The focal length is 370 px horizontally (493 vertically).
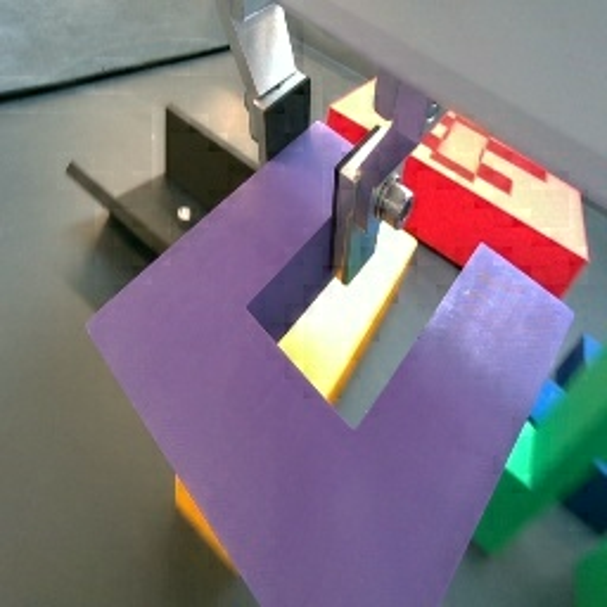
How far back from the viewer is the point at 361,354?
232 millimetres

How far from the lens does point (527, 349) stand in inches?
4.28

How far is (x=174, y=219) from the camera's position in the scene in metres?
0.269

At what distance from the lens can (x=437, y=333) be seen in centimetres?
11.0

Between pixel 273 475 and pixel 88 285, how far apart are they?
7.28 inches

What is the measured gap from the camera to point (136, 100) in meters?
0.376

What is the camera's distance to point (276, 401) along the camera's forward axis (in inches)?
3.98

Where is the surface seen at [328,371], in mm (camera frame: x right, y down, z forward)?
(15, 25, 181)

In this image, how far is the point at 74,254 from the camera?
23.7 cm

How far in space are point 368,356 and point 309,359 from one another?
0.252 ft

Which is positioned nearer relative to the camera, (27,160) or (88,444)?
(88,444)

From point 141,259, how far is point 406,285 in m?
0.203

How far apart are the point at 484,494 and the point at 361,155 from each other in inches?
3.25

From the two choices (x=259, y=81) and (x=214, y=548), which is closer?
(x=259, y=81)

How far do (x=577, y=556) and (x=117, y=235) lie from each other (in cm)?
31.5

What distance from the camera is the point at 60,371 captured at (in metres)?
0.190

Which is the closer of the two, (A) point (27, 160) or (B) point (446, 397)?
(B) point (446, 397)

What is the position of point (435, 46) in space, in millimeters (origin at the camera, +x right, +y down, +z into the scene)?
(25, -36, 68)

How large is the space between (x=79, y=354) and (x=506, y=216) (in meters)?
0.313

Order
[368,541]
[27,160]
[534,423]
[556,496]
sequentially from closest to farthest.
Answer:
[368,541], [556,496], [534,423], [27,160]

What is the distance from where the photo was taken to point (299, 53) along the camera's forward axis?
0.595 m

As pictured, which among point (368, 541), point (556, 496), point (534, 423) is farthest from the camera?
point (534, 423)

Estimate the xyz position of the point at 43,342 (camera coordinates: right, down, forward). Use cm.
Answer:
(-13.6, 1.6, 19.7)
